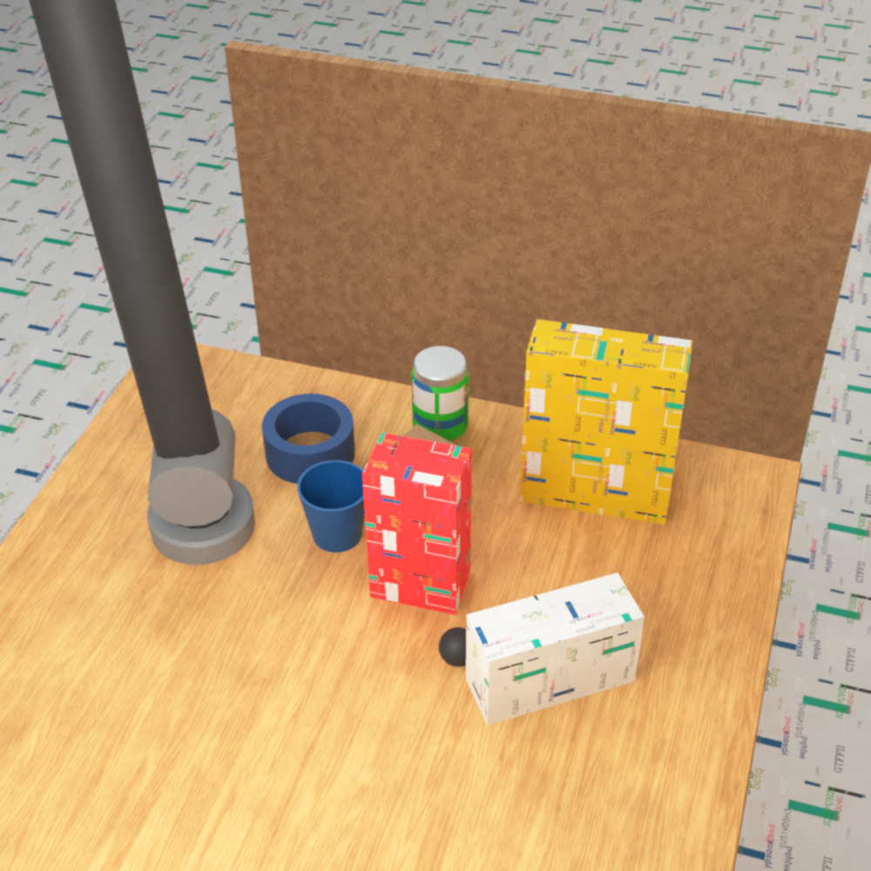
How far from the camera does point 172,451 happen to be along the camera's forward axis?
4.649 ft

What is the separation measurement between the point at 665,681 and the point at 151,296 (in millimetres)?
627

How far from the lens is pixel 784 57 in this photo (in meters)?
3.76

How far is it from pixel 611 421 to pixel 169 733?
0.55 m

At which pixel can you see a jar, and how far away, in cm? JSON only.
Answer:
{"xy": [441, 392], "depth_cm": 158.6}

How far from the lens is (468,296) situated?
2.01 meters

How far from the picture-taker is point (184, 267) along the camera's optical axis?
3053 mm

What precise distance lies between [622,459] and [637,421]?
57mm

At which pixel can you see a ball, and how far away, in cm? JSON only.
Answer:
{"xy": [454, 646], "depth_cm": 137.1}

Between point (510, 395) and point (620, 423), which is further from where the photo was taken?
point (510, 395)

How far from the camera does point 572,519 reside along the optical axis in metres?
1.55

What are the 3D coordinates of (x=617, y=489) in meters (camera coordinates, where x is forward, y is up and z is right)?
(1.522, -0.060, 0.200)

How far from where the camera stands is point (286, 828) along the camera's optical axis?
126.2 cm

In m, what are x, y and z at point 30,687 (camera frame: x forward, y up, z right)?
(1.381, -0.252, -0.404)

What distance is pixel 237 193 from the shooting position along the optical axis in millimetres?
3273

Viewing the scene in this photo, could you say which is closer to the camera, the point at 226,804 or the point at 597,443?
the point at 226,804

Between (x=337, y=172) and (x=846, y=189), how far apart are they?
685mm

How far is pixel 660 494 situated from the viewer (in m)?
1.51

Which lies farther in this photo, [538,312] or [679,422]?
[538,312]
